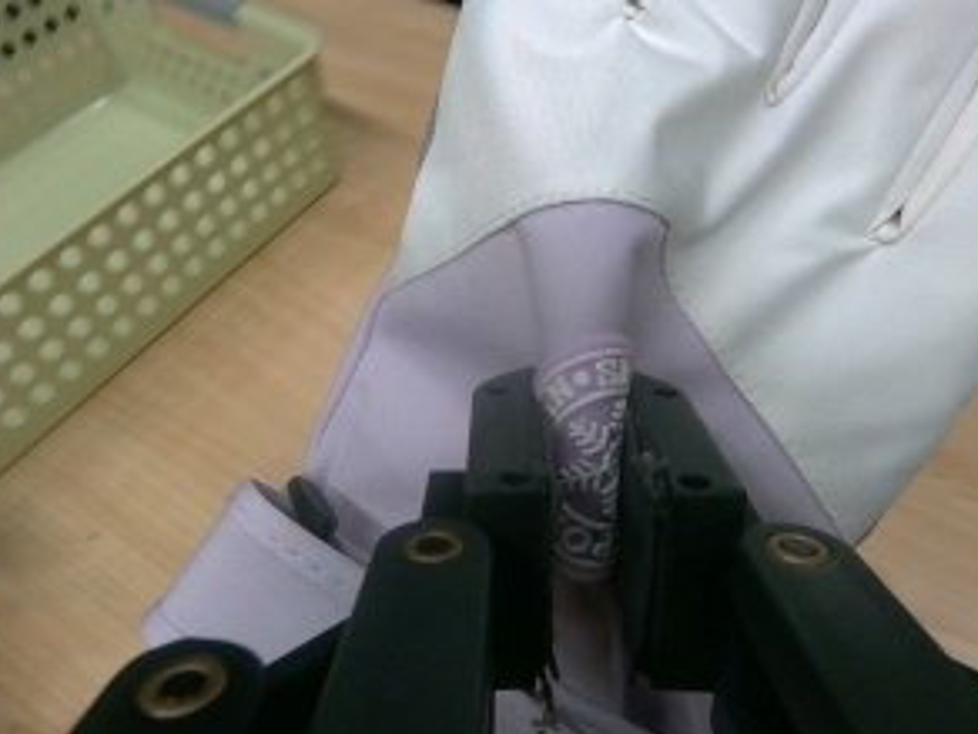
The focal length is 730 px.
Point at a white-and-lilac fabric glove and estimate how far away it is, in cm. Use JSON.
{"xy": [761, 196], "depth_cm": 12.0}
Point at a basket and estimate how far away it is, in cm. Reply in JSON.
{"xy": [61, 155], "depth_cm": 44.5}
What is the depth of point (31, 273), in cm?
28.7
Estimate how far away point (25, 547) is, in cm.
30.5
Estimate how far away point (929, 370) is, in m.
0.119
